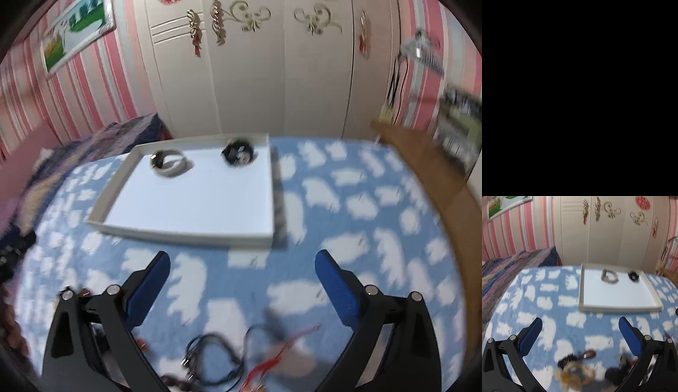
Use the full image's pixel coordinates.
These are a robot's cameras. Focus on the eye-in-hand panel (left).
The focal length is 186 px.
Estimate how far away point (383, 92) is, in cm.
77.7
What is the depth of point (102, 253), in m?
0.246
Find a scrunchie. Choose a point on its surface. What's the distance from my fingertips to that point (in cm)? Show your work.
Where the fingertips would meet: pixel (243, 248), depth ≈ 12.9 cm
Scrunchie: pixel (237, 154), depth ≈ 35.8 cm
Ahead = object depth - fingertip depth = 35.8 - 12.9 = 22.9 cm
Right of the fingertips ≈ -0.9 cm
Down from the fingertips ≈ -12.1 cm
Total distance = √(ahead² + right² + down²) = √(22.9² + (-0.9)² + (-12.1)²) = 25.9 cm
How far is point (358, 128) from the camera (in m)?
1.004
